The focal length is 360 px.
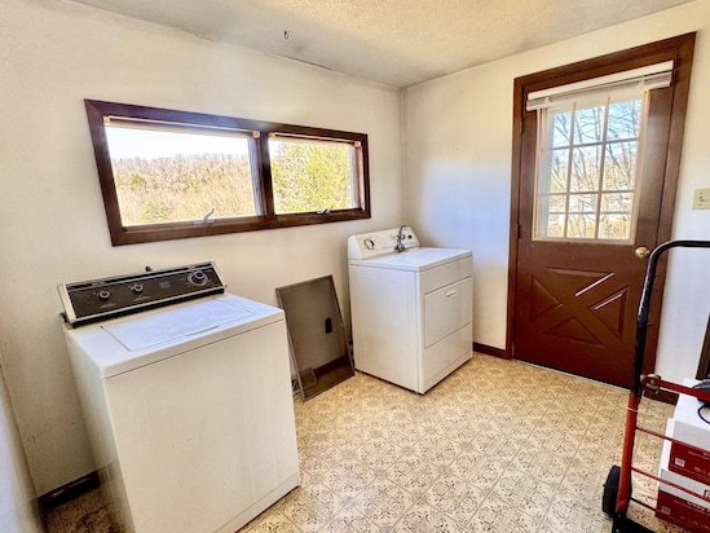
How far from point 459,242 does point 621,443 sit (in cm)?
169

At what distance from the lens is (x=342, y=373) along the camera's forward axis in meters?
2.76

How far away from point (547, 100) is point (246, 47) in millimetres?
1947

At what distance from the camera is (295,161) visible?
8.38 ft

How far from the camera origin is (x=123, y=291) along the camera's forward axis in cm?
166

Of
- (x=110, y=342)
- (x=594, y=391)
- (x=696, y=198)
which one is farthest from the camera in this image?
(x=594, y=391)

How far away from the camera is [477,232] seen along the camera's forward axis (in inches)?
114

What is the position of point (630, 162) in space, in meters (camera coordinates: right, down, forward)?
(1.68, -0.63, 2.19)

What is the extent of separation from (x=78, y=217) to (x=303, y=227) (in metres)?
1.28

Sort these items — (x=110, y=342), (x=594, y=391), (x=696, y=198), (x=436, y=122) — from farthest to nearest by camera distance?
1. (x=436, y=122)
2. (x=594, y=391)
3. (x=696, y=198)
4. (x=110, y=342)

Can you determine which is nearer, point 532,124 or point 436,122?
point 532,124

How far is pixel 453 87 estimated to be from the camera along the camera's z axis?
2.84 m

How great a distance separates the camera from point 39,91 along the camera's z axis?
157cm

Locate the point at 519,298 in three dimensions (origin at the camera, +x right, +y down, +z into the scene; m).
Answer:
(1.27, 0.25, 2.76)

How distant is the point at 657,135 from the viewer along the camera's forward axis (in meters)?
2.07

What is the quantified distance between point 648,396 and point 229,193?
2.97 m

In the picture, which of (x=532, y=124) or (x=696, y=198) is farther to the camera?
(x=532, y=124)

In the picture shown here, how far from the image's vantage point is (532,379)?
2.57 metres

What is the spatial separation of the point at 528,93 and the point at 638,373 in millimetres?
1998

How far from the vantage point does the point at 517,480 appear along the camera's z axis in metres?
1.66

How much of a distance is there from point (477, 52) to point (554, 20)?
1.63ft

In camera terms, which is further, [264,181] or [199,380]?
[264,181]

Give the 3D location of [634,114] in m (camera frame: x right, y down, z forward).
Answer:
(1.66, -0.90, 2.14)
